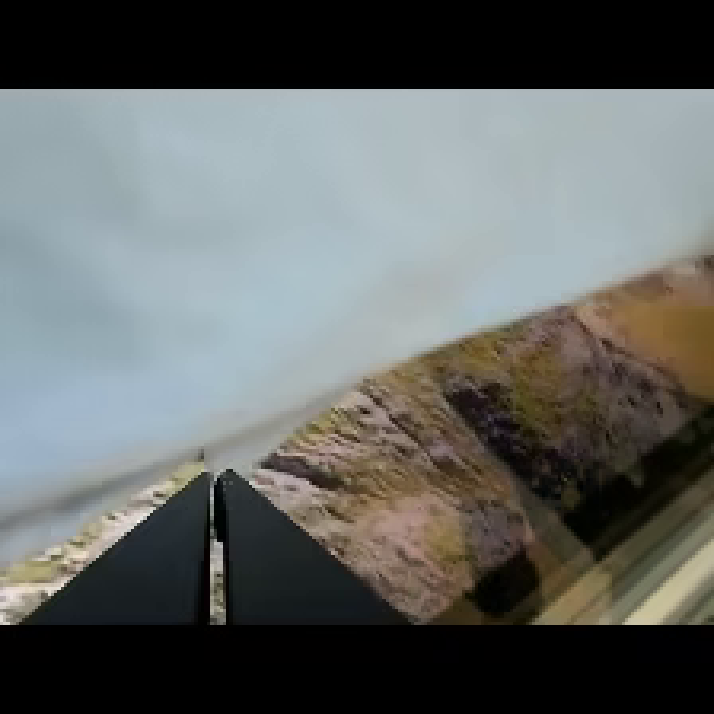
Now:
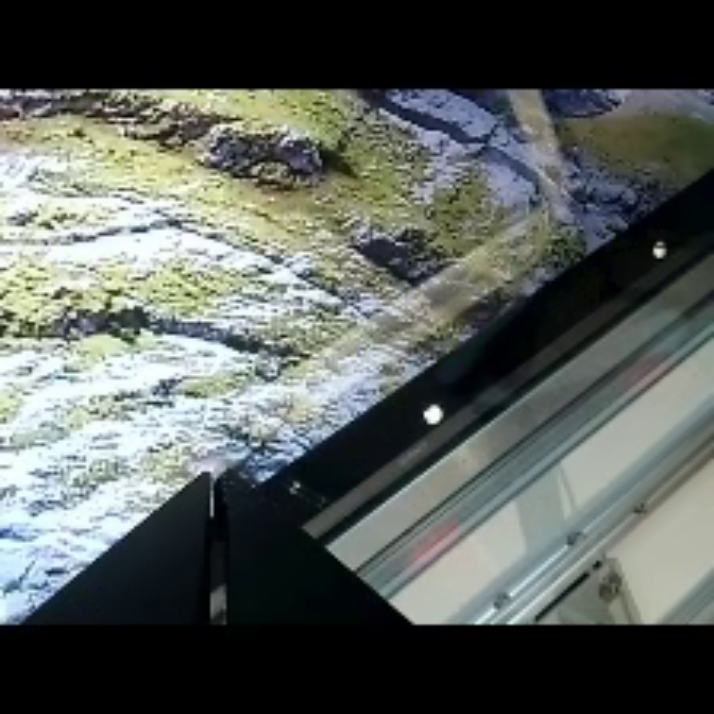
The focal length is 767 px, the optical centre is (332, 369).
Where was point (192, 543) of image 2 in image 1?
on the gripper
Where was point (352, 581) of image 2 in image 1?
on the gripper
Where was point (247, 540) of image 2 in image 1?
on the gripper
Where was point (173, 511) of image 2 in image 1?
on the gripper
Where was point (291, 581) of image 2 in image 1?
on the gripper
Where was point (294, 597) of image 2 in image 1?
on the gripper
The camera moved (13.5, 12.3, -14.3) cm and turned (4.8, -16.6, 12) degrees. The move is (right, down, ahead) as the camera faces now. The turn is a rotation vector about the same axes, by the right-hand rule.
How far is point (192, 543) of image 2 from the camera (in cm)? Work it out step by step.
Same point in image 1: it moves with the camera, so can't triangulate
Depth by eye ≈ 12.3 cm
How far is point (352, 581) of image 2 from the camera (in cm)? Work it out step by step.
Same point in image 1: it moves with the camera, so can't triangulate
Depth by eye ≈ 11.2 cm
